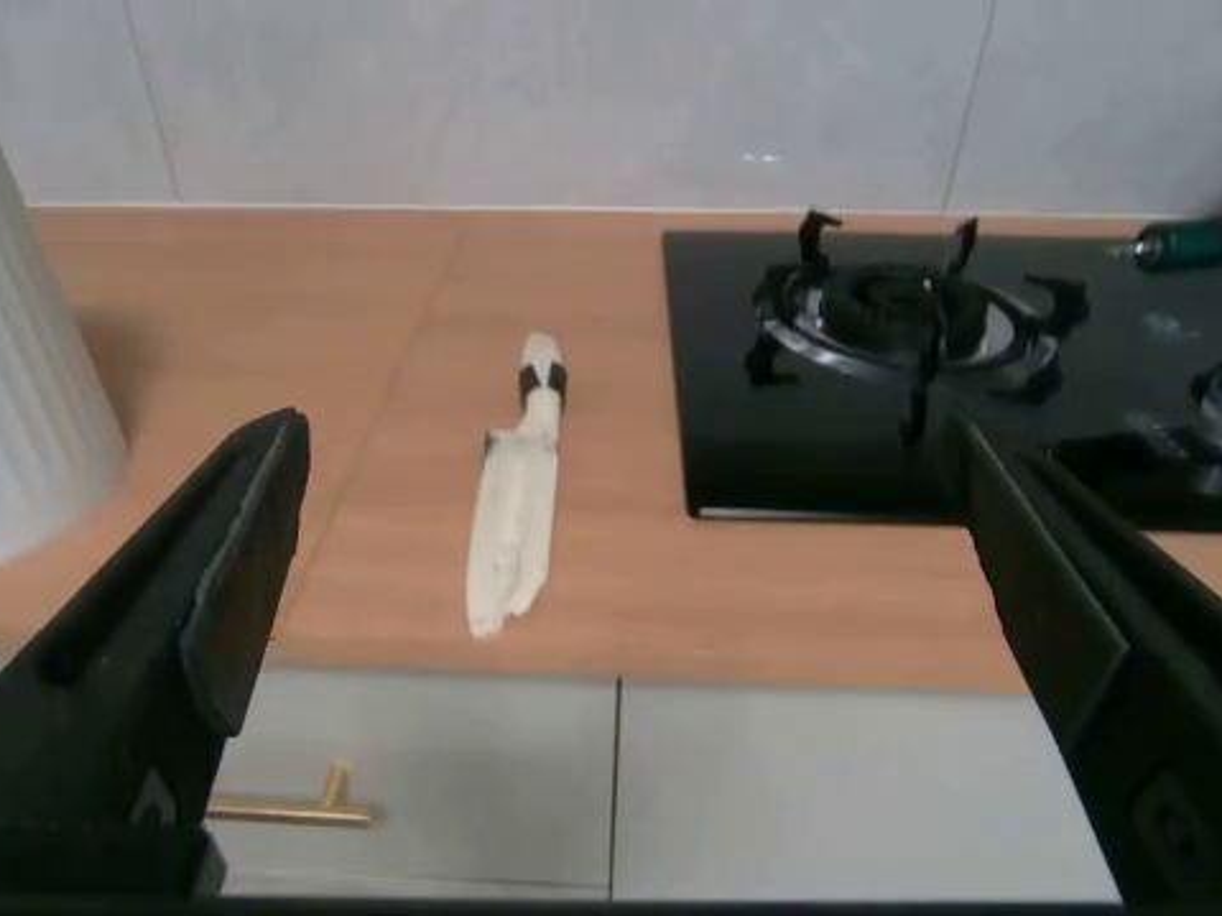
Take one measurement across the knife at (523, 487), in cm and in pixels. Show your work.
Physical span ≈ 4.0 cm
Edges: (481, 482), (557, 491)
Apparent span = √((557 − 481)² + (491 − 482)²) = 77 px
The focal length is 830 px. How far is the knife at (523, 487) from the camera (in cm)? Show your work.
Distance from the camera = focal length × physical span ÷ apparent span = 830 × 4.0 ÷ 77 = 43.1 cm
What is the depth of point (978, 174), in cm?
88.5
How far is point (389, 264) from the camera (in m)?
0.700
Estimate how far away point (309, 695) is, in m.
0.457
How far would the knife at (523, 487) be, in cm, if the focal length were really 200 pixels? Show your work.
Distance from the camera = focal length × physical span ÷ apparent span = 200 × 4.0 ÷ 77 = 10.4 cm
